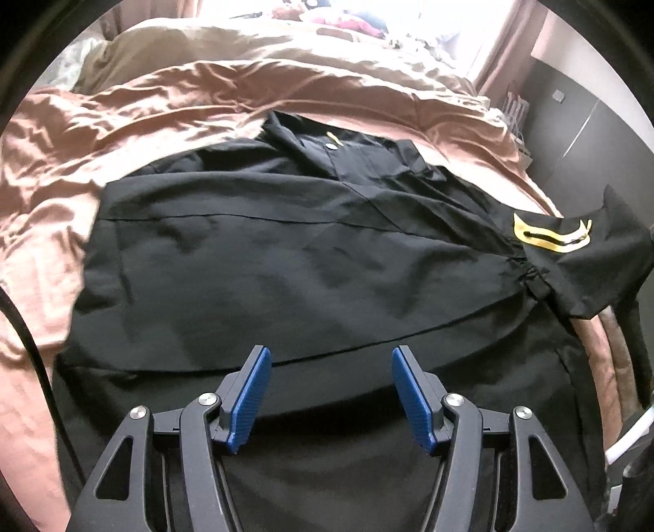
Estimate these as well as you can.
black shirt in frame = yes
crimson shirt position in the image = not in view
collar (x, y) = (328, 143)
